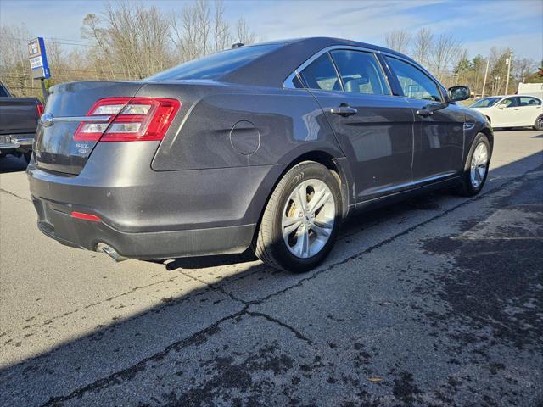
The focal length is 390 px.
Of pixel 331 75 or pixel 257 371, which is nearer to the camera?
pixel 257 371

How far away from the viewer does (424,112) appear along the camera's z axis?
3709 millimetres

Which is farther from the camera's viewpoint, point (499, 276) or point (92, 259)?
point (92, 259)

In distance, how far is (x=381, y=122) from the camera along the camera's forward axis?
3.21 metres

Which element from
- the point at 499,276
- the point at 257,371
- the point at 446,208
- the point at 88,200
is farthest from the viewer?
the point at 446,208

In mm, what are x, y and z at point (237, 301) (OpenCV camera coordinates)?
(-212, 605, 2424)

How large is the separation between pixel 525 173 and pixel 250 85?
6.05 m

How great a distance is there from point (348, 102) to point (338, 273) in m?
1.27

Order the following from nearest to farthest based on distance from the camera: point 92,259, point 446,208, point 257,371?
1. point 257,371
2. point 92,259
3. point 446,208

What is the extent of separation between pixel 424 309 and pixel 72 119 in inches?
90.2

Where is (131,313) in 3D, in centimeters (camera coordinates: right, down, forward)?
(-84, 66, 235)

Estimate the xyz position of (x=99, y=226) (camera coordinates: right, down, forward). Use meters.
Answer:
(-0.93, 0.13, 2.12)

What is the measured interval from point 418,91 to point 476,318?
102 inches

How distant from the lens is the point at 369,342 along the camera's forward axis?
1968 millimetres

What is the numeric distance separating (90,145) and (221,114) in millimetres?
724

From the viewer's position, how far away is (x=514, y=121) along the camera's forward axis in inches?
658

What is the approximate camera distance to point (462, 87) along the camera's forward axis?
15.0 feet

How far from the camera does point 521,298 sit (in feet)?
7.76

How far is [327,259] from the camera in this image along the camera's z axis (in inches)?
120

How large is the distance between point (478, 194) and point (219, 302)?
415cm

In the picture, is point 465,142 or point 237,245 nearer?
point 237,245

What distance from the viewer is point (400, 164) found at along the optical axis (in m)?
3.47

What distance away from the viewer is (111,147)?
2035 mm
